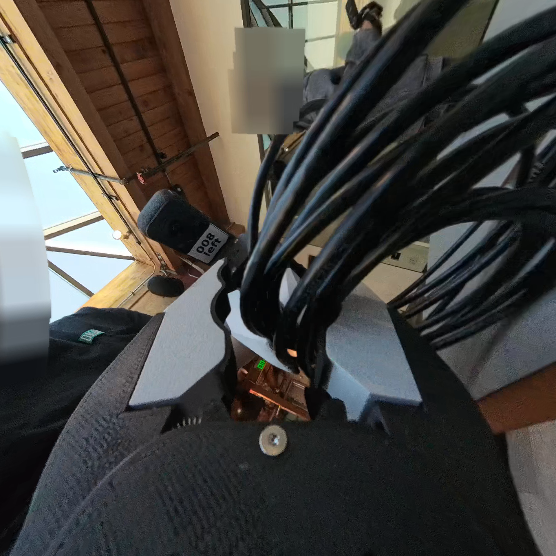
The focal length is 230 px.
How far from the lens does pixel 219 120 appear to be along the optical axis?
274.2 centimetres

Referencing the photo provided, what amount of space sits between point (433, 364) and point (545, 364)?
9.2 cm

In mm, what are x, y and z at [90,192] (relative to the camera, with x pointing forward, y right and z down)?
(2662, -2140, -973)

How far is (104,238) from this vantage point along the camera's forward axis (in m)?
3.240

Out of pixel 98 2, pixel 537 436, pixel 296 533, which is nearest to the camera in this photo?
pixel 296 533

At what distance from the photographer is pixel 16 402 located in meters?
0.267

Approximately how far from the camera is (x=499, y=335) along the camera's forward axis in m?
0.151

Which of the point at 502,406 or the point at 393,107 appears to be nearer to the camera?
the point at 393,107

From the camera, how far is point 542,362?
113 millimetres

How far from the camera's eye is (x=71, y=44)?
1832 millimetres

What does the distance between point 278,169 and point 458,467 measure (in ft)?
4.552

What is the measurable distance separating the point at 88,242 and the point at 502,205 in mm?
4056

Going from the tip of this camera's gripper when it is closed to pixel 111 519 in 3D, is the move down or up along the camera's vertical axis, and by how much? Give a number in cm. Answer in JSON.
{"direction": "down", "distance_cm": 5.5}

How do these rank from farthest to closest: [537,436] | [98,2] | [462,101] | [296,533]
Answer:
[98,2]
[537,436]
[462,101]
[296,533]

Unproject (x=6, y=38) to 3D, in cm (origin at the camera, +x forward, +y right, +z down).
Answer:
(154.8, -180.2, -158.7)

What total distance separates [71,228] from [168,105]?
6.281ft

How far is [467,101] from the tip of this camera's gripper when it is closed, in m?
0.111

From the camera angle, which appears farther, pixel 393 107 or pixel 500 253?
pixel 500 253

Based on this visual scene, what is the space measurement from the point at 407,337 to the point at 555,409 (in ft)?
0.425

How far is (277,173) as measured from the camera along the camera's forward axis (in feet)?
4.473

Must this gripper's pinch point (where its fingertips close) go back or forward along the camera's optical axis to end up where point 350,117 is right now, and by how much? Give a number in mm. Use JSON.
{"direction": "back", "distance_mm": 93}

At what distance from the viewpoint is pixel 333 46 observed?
2.065 m

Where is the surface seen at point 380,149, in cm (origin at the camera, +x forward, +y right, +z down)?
(6.2, 2.7, -3.4)

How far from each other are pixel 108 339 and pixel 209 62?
9.953 feet

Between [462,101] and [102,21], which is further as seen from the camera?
[102,21]

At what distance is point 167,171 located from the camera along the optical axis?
2.956 m

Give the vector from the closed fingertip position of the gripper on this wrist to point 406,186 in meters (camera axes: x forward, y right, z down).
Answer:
(-0.089, 0.037, -0.012)
